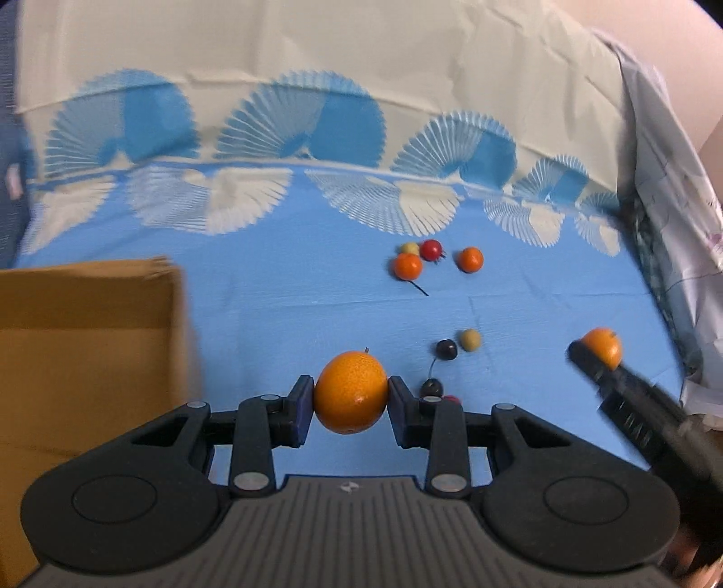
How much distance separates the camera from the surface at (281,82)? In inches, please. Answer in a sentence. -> Seen from the camera, the surface at (281,82) lies at a depth of 15.3 in.
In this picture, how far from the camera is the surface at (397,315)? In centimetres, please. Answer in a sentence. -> Measured from the camera, the surface at (397,315) is 41.6 cm away.
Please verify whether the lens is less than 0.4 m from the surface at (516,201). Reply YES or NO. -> NO
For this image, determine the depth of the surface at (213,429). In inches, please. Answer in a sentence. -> The z-distance from the camera to the surface at (213,429) is 3.5 in.
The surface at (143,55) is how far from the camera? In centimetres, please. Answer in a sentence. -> The surface at (143,55) has a depth from the camera of 29.0 cm.
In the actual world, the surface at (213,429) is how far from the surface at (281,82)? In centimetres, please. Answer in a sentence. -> Going straight from the surface at (213,429) to the surface at (281,82) covers 46.0 cm.
